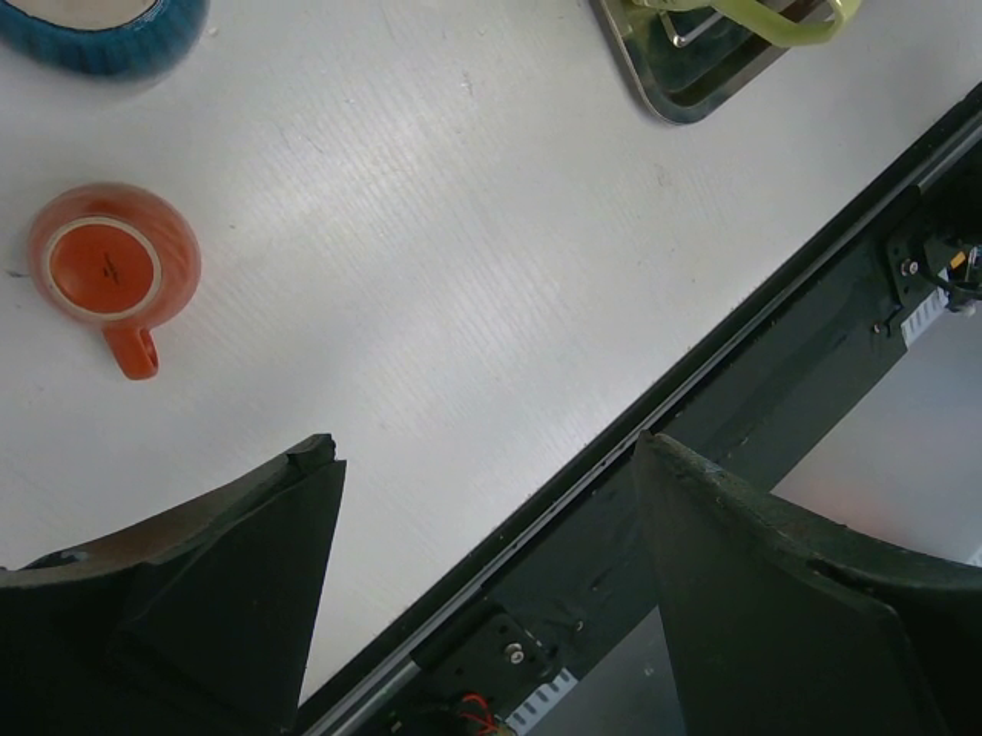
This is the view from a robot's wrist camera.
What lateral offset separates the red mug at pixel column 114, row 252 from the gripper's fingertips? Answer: 14 cm to the left.
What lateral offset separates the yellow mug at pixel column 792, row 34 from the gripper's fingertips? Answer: 16 cm to the right.
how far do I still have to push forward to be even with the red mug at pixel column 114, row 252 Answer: Around 9 cm.
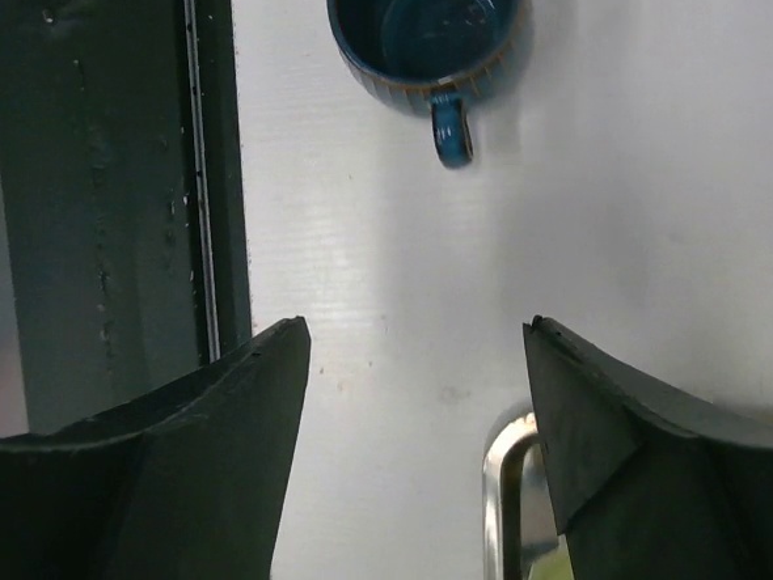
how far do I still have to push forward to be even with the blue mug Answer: Around 17 cm.
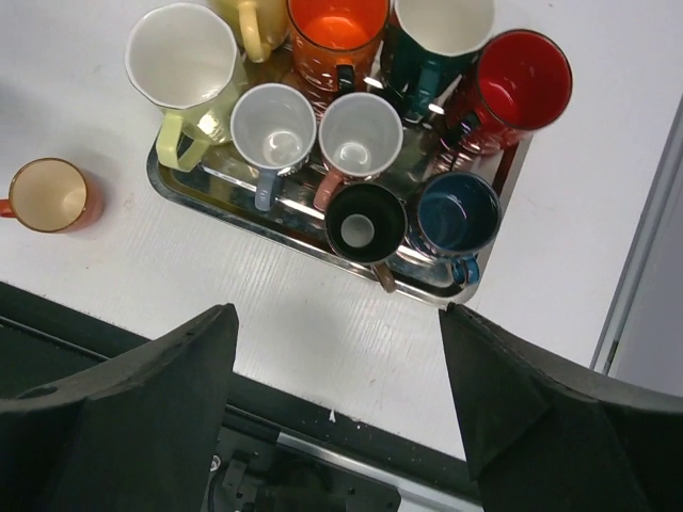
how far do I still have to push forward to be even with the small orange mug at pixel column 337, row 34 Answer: Around 37 cm.
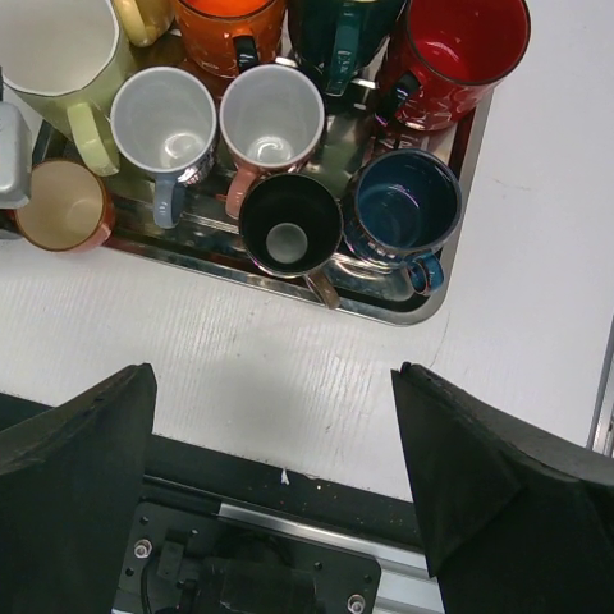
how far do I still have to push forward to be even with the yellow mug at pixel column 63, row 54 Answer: Around 24 cm.
